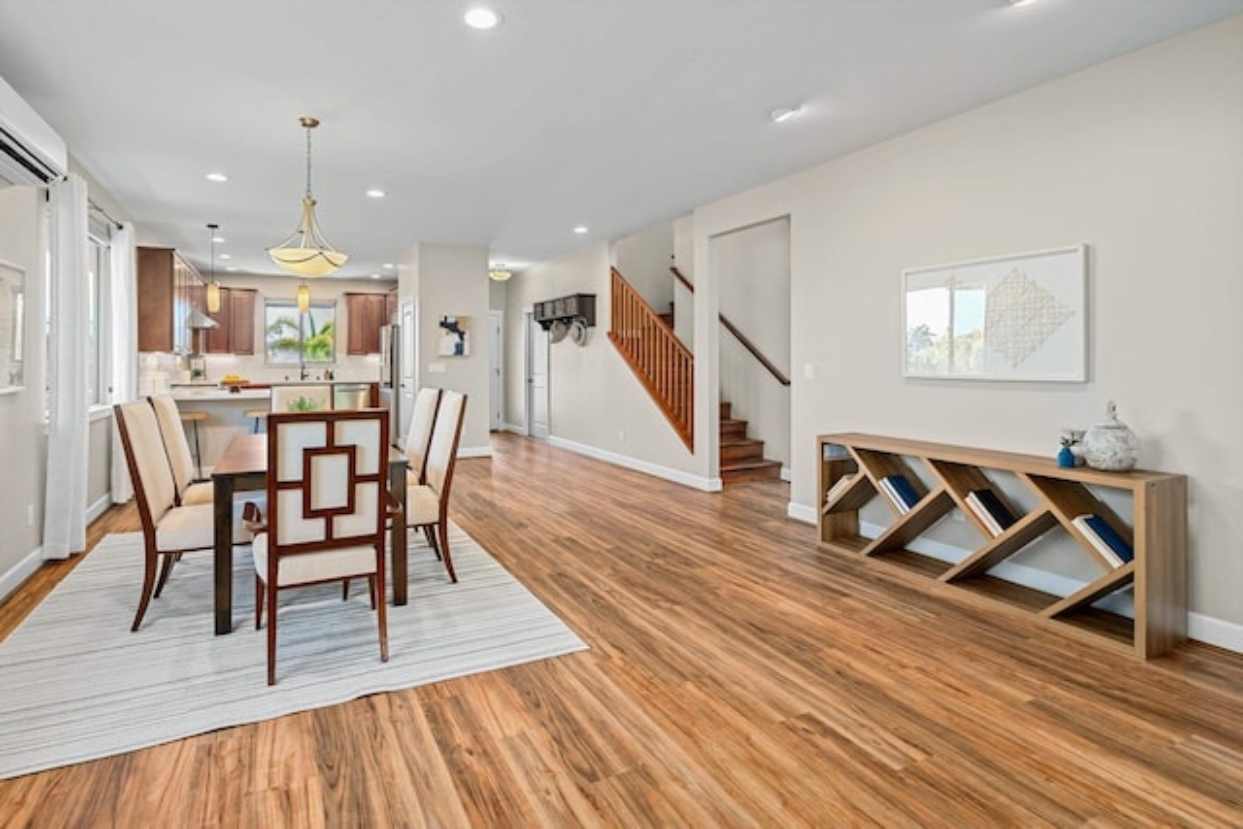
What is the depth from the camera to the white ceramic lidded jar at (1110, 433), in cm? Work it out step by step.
Edge pixels: (1110, 401), (1110, 471)
Real size parallel to the image plane ≈ 31.5 cm
Apparent size = 471 - 401 = 70 px
Focal length ≈ 670 px
Depth = focal length * real size / apparent size = 670 * 31.5 / 70 = 301.5 cm
